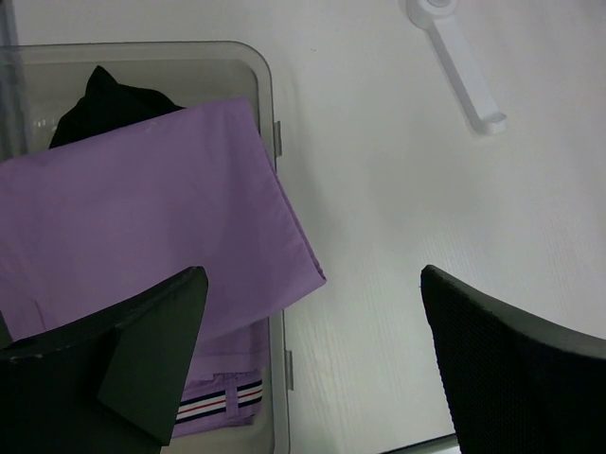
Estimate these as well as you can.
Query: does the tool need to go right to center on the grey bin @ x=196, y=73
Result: nope
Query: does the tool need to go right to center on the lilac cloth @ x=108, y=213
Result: nope
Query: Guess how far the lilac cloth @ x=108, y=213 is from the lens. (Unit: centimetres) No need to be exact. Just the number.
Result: 34
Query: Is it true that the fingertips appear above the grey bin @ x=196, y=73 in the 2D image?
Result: nope
